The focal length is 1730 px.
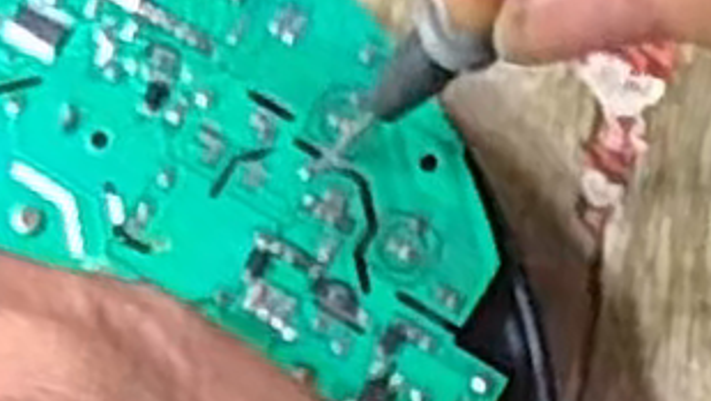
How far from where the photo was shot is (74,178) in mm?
293

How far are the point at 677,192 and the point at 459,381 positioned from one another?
71 millimetres

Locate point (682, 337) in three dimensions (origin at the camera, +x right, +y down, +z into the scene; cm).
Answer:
(6.0, 2.5, 31.8)

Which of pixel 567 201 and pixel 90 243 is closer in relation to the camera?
pixel 90 243

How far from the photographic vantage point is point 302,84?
0.294m

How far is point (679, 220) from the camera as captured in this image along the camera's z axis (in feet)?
1.067

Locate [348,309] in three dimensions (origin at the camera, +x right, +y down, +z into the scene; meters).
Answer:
(-0.001, 0.018, 0.284)

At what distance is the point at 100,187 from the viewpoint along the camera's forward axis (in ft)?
0.960

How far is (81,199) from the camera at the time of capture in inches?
11.52

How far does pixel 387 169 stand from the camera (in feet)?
0.949

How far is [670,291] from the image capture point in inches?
12.64

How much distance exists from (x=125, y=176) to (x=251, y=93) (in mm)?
26

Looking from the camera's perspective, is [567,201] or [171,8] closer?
[171,8]

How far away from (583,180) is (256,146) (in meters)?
0.071

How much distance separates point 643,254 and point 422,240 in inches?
2.25

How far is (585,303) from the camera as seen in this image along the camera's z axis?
32.4 cm

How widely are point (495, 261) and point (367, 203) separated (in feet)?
0.076

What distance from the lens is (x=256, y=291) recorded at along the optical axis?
0.286 metres

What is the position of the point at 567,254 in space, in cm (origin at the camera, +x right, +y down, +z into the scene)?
(4.0, 1.0, 32.6)
